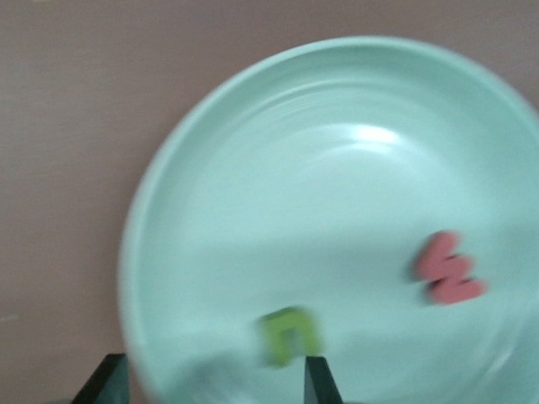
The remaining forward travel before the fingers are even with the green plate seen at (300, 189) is 4 cm.
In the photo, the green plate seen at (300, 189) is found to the right of the gripper.
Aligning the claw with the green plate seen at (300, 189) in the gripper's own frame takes 4 cm right and 7 cm up.
